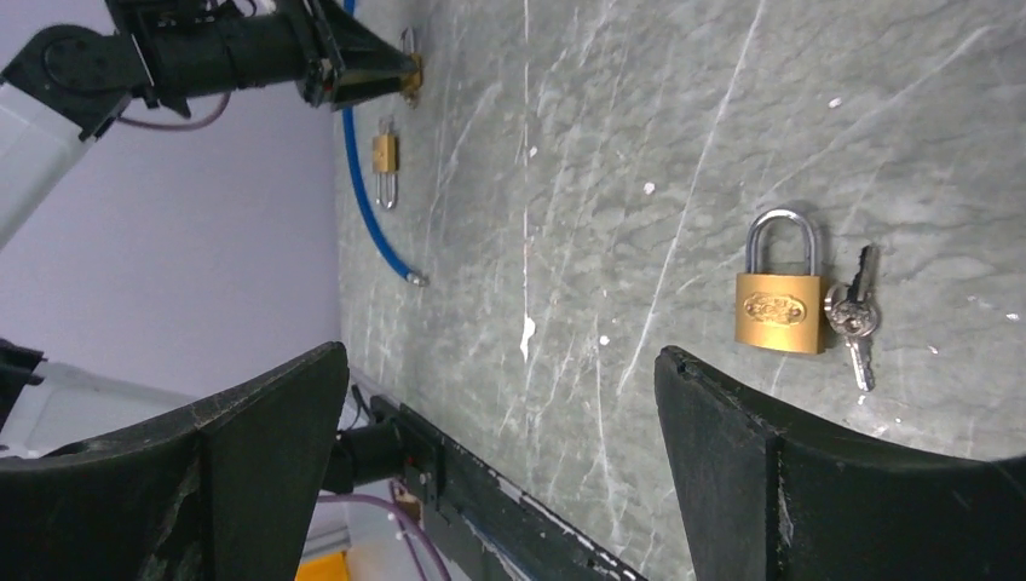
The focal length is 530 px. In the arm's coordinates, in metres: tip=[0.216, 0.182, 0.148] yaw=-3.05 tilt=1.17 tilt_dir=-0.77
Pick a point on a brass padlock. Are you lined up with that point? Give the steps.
Brass padlock: pixel (778, 305)
Where the gripper would land, going straight down: (768, 316)
Offset right in the image ≈ 0.005 m
Offset up in the image ≈ 0.006 m
Image right, in the arm's axes = (cos(yaw), sin(yaw)) = (cos(-3.05), sin(-3.05)) = (-0.996, -0.091)
Image up, in the arm's axes = (-sin(yaw), cos(yaw)) = (0.091, -0.996)
Move = offset right × image right + offset up × image up = 0.005 × (-0.996, -0.091) + 0.006 × (0.091, -0.996) = (-0.004, -0.006) m
Goal = tip + move = (0.216, 0.182) + (-0.004, -0.006) = (0.212, 0.176) m
Length of the move = √((-0.004)² + (-0.006)²) = 0.007 m
Lined up (within 0.02 m)? 0.007 < 0.02, so yes
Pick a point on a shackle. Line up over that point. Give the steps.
Shackle: pixel (778, 214)
Where the gripper would land, going straight down: (768, 316)
Offset right in the image ≈ 0.001 m
Offset up in the image ≈ 0.042 m
Image right, in the arm's axes = (cos(yaw), sin(yaw)) = (cos(-3.05), sin(-3.05)) = (-0.996, -0.091)
Image up, in the arm's axes = (-sin(yaw), cos(yaw)) = (0.091, -0.996)
Move = offset right × image right + offset up × image up = 0.001 × (-0.996, -0.091) + 0.042 × (0.091, -0.996) = (0.003, -0.042) m
Goal = tip + move = (0.216, 0.182) + (0.003, -0.042) = (0.219, 0.140) m
Length of the move = √(0.003² + (-0.042)²) = 0.042 m
Already lined up (within 0.02 m)? 0.042 ≥ 0.02, so no
